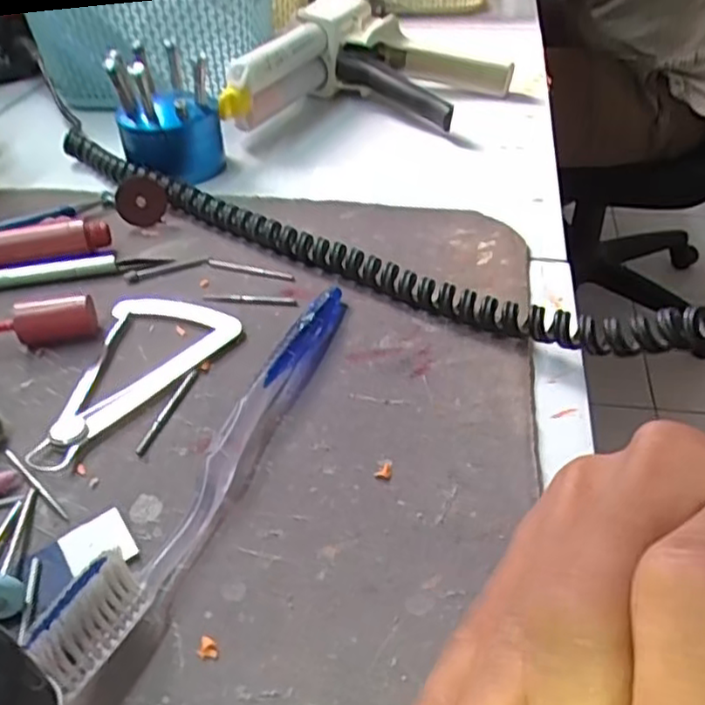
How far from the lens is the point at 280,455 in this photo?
0.239 meters

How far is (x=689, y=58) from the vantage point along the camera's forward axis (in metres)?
1.028

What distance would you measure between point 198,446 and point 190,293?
96mm

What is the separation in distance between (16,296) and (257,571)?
0.636 feet

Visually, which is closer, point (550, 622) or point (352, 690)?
point (550, 622)

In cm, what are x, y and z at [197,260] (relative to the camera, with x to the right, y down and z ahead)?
(-7.5, -4.5, 33.8)

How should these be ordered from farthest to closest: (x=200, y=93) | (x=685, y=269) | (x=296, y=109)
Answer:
(x=685, y=269) > (x=296, y=109) > (x=200, y=93)

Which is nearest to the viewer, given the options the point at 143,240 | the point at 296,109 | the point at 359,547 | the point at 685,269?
the point at 359,547

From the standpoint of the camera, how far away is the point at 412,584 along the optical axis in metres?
0.200

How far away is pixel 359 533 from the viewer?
0.703 feet

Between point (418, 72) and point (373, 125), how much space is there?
0.177ft

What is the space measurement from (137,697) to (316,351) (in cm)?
14.1

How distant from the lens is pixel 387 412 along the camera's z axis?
25.5 centimetres

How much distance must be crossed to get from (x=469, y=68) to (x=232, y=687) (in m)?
0.454

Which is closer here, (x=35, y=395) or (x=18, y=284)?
(x=35, y=395)

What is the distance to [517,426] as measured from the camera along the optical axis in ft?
0.808

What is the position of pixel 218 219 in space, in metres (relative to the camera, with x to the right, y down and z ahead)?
(-0.069, -0.068, 0.356)

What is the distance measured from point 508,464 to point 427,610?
61mm

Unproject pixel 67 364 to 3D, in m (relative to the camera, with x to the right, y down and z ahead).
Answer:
(-0.115, 0.005, 0.282)

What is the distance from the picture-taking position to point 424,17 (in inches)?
25.89

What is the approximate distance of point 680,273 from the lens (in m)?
1.598

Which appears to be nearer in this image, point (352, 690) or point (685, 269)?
point (352, 690)

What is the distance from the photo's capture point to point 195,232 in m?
0.361
